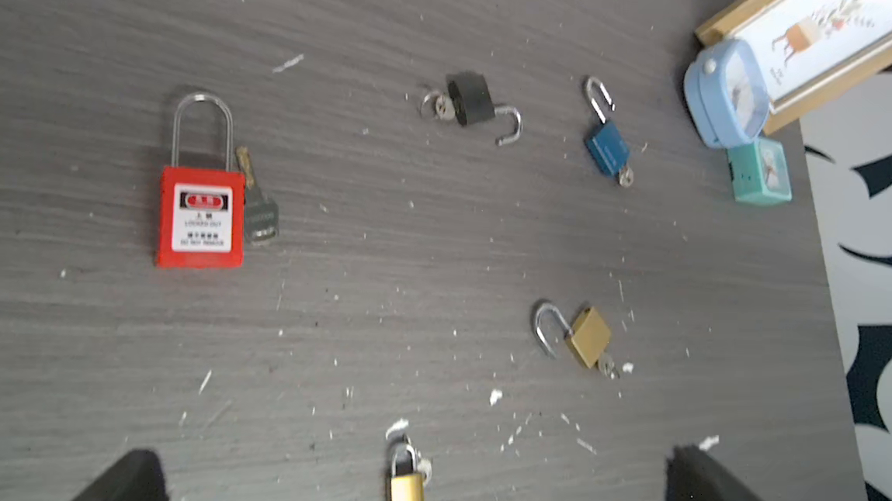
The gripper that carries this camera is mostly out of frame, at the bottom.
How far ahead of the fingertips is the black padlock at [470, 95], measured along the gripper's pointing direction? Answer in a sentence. The gripper's remaining advance to be level with the black padlock at [470, 95] is 30 centimetres.
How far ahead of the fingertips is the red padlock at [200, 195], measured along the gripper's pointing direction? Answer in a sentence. The gripper's remaining advance to be level with the red padlock at [200, 195] is 17 centimetres.
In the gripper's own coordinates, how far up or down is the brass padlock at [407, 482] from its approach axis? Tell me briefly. Shift 19 centimetres down.
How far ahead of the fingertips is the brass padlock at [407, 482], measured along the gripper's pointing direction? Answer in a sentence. The gripper's remaining advance to be level with the brass padlock at [407, 482] is 13 centimetres.
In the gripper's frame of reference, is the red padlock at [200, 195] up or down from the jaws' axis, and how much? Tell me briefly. Shift 3 centimetres down.
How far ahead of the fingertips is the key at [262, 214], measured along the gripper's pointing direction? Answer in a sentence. The gripper's remaining advance to be level with the key at [262, 214] is 19 centimetres.
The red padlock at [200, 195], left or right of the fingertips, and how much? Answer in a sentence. Measured left/right from the fingertips, the red padlock at [200, 195] sits 10 centimetres to the left.
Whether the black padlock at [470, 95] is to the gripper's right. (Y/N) Y
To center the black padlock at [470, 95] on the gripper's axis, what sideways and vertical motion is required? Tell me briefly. Move 5 centimetres to the right and 3 centimetres down.
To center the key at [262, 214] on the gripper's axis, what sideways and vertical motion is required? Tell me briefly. Shift 8 centimetres to the left and 6 centimetres down.
